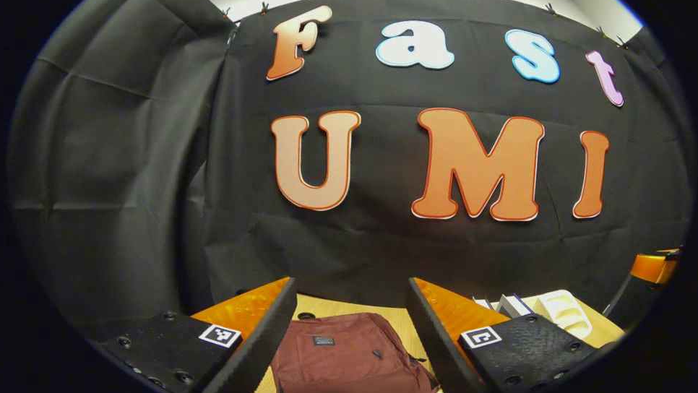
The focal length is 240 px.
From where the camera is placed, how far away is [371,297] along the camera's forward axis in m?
0.713

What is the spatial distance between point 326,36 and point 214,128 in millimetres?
554

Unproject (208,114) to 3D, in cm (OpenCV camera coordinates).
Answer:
(-53.2, -33.6, 69.9)

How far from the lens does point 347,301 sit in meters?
0.738

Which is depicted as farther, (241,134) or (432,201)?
(241,134)

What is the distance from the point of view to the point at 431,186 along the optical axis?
560mm

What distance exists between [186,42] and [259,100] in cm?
48.0

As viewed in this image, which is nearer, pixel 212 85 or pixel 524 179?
pixel 524 179

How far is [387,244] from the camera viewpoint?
642mm

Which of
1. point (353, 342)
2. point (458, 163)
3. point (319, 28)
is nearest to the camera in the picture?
point (353, 342)

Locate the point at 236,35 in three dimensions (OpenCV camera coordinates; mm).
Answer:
(-507, -795, 688)

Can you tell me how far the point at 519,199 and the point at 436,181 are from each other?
25.3 centimetres

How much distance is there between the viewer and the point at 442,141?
52.7cm

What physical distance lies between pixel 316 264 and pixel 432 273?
0.366 meters

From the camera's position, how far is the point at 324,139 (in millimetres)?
646

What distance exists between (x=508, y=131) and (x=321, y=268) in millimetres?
715

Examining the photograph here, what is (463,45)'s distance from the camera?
0.473 m

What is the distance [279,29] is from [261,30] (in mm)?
99

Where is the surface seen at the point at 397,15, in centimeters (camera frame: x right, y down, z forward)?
(16.4, -66.9, 52.2)

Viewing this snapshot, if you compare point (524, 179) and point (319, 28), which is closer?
point (524, 179)

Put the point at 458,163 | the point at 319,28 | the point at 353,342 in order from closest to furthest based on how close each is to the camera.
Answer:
the point at 353,342, the point at 458,163, the point at 319,28

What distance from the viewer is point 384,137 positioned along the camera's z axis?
1.888ft

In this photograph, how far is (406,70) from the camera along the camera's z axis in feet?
1.748
